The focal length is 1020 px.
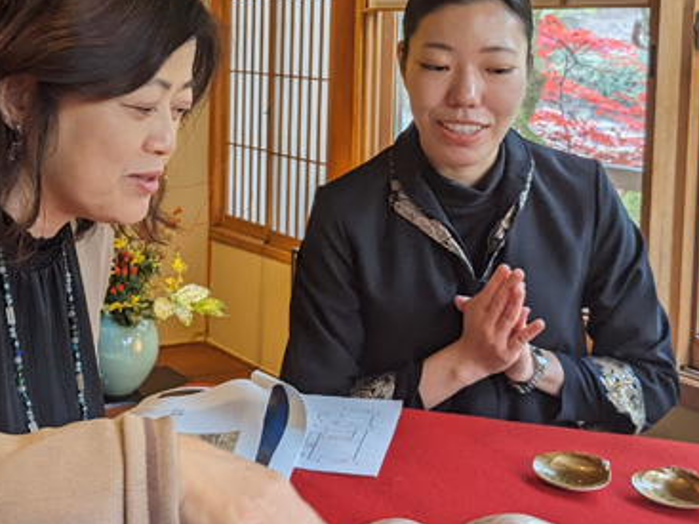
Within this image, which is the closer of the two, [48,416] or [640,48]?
[48,416]

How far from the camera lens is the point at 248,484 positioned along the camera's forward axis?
2.67 feet

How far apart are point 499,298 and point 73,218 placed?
0.63 m

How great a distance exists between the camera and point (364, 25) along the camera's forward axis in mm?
3850

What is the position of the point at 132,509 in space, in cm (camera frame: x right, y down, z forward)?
(-16, 19, 77)

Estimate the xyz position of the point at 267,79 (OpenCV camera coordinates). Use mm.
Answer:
(-382, -853, 4692)

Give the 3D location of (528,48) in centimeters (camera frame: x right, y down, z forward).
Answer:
(30, -36, 175)

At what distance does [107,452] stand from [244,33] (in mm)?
4265

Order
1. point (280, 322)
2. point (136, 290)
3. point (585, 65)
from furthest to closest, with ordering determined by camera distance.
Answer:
point (280, 322) > point (585, 65) > point (136, 290)

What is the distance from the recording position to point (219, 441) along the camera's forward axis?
1.21 metres

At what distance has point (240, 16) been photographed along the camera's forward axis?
483 centimetres

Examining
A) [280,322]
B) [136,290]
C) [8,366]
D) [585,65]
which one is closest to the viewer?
[8,366]

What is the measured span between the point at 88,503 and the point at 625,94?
329cm

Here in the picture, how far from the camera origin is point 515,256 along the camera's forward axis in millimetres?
1710

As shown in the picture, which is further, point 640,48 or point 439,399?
point 640,48

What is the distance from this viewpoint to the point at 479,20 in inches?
65.5

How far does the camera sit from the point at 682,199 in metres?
2.76

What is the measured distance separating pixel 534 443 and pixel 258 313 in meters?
3.35

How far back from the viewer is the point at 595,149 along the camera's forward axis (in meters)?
3.84

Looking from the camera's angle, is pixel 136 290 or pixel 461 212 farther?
pixel 136 290

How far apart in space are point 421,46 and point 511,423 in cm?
65

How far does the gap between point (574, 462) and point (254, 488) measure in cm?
57

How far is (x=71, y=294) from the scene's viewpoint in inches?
53.3
